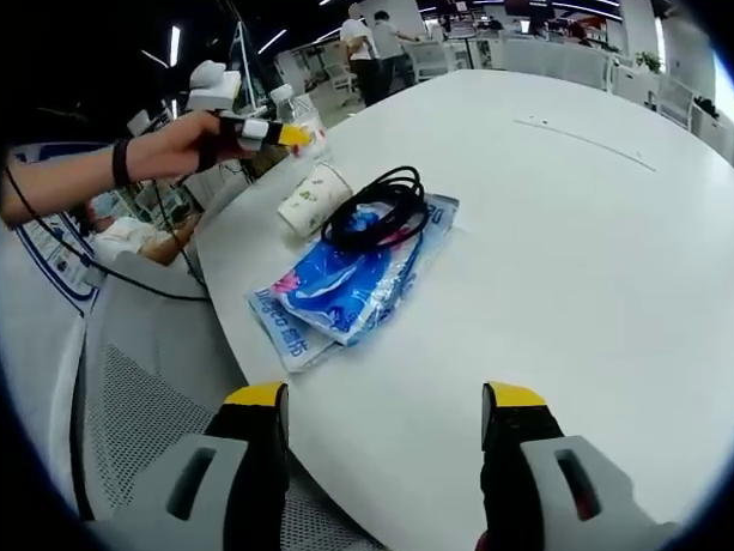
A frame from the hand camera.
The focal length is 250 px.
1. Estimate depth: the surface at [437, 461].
124 mm.
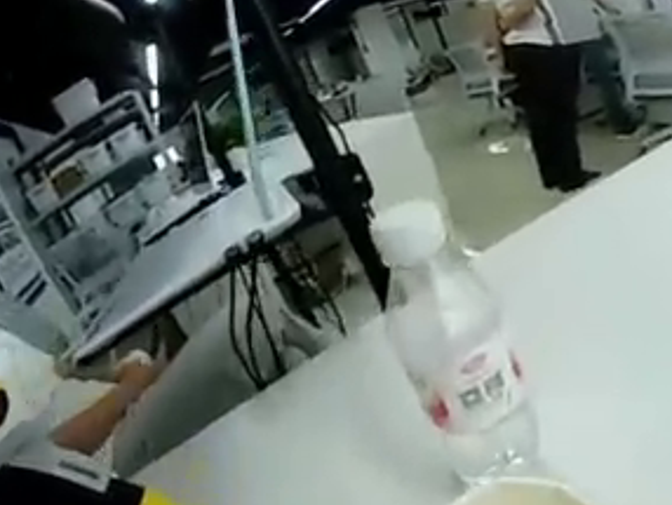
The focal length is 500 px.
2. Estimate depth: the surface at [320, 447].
371 mm.
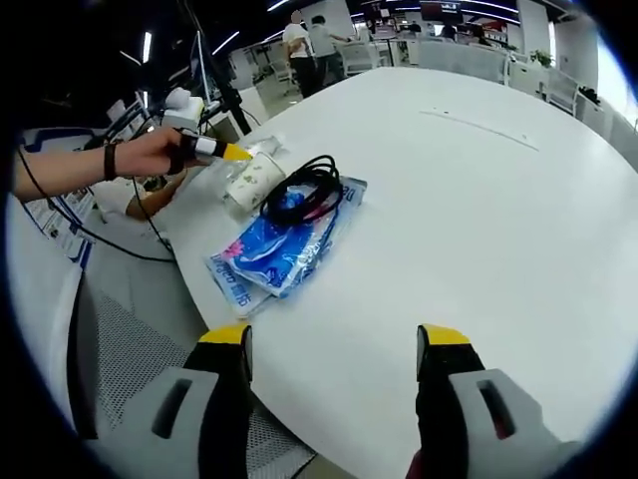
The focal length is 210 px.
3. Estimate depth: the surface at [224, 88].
516 mm.
